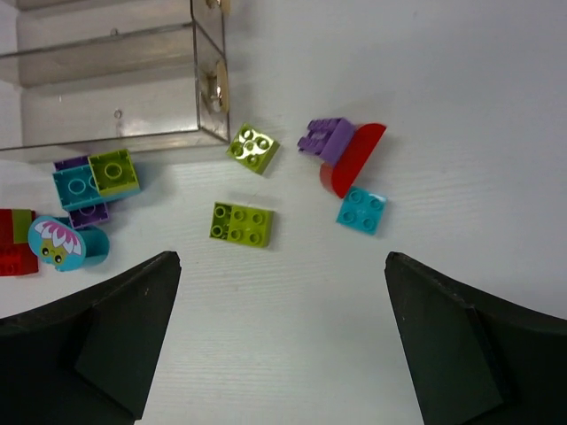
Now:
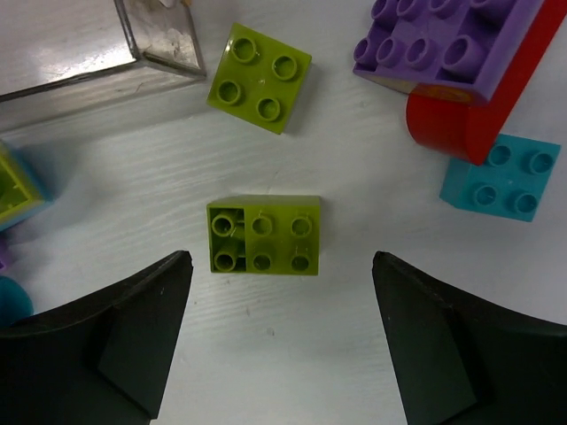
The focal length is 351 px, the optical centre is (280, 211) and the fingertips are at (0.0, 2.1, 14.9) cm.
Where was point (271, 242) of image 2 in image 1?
[242, 224]
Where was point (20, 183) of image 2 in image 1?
[135, 174]
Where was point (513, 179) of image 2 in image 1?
[363, 210]
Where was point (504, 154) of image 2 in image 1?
[357, 197]
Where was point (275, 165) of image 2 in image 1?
[254, 190]
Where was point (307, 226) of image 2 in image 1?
[260, 218]
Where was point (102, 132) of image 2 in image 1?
[175, 162]
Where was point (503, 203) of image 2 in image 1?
[358, 222]
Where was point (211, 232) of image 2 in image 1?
[213, 214]
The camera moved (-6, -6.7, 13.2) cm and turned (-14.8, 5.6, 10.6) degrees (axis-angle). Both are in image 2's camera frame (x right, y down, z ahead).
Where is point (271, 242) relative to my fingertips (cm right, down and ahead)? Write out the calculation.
Same point in image 1: (242, 224)
Lens distortion: small
Without the rotation = (242, 224) rotated by (14.8, -5.6, -10.6) degrees = (200, 142)
Disparity in y = 142 - 242 = -100 px
Pixels from centre = 142 - 211 = -69 px
Depth = (focal length * move down - pixels from centre * move ahead) / disparity = (351 * (-6.7) - (-69) * 13.2) / (-100) = (-2351.7 - (-910.8)) / (-100) = -1440.9 / (-100) = 14.4 cm
Right of the camera = (x - centre x) * depth / focal length = (271 - 280) * 14.4 / 351 = -0.4 cm
Down from the camera = (y - centre y) * depth / focal length = (242 - 211) * 14.4 / 351 = 1.3 cm
Offset = (right, down, depth) - fingertips = (-0.4, 1.3, 14.4) - (0.0, 2.1, 14.9) = (-0.4, -0.8, -0.5) cm
Between the fingers? yes
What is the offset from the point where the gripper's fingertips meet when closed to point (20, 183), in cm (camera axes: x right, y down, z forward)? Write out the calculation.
Same point in image 1: (135, 174)
Lens distortion: small
Without the rotation = (135, 174) rotated by (14.8, -5.6, -10.6) degrees = (70, 108)
Disparity in y = 108 - 183 = -75 px
Pixels from centre = 108 - 211 = -103 px
Depth = (focal length * move down - pixels from centre * move ahead) / disparity = (351 * (-6.7) - (-103) * 13.2) / (-75) = (-2351.7 - (-1359.6)) / (-75) = -992.1 / (-75) = 13.2 cm
Right of the camera = (x - centre x) * depth / focal length = (20 - 280) * 13.2 / 351 = -9.8 cm
Down from the camera = (y - centre y) * depth / focal length = (183 - 211) * 13.2 / 351 = -1.1 cm
Offset = (right, down, depth) - fingertips = (-9.8, -1.1, 13.2) - (0.0, 2.1, 14.9) = (-9.8, -3.2, -1.7) cm
Between the fingers? no
